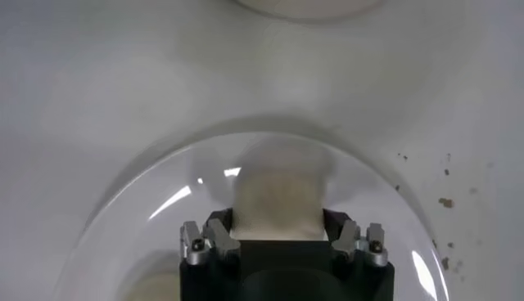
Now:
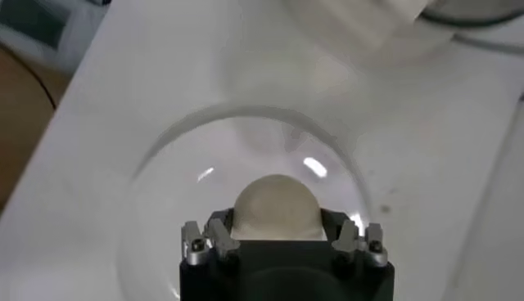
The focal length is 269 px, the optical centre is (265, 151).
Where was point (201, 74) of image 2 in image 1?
[122, 110]
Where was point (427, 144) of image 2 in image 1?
[468, 91]
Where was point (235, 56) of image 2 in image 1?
[160, 71]
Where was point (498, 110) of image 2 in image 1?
out of view
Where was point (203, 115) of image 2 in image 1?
[142, 163]
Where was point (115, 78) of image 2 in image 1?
[9, 156]
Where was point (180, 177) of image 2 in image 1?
[132, 260]
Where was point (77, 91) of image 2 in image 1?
out of view
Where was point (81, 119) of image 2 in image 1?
out of view
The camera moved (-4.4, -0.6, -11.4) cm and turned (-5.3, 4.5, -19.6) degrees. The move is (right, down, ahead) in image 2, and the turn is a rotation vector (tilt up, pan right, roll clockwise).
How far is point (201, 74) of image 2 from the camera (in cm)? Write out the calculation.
Match in image 1: (122, 110)
Lens distortion: small
Corrected for the turn = (122, 110) rotated by (5.3, -4.5, 19.6) degrees = (118, 29)
Shift in x = 118 − 201 = -83 px
Pixels from centre = 118 − 265 = -147 px
Depth = (focal length × move right − pixels from centre × move ahead) ÷ shift = (269 × (-4.4) − (-147) × (-11.4)) ÷ (-83) = (-1183.6 − 1675.8) ÷ (-83) = -2859.4 ÷ (-83) = 34.5 cm
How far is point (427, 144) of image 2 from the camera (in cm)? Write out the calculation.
Match in image 1: (468, 91)
Lens distortion: small
Corrected for the turn = (468, 91) rotated by (5.3, -4.5, 19.6) degrees = (451, 135)
Shift in x = 451 − 427 = 24 px
Pixels from centre = 451 − 265 = 186 px
Depth = (focal length × move right − pixels from centre × move ahead) ÷ shift = (269 × (-4.4) − 186 × (-11.4)) ÷ 24 = (-1183.6 − (-2120.4)) ÷ 24 = 936.8 ÷ 24 = 39.0 cm
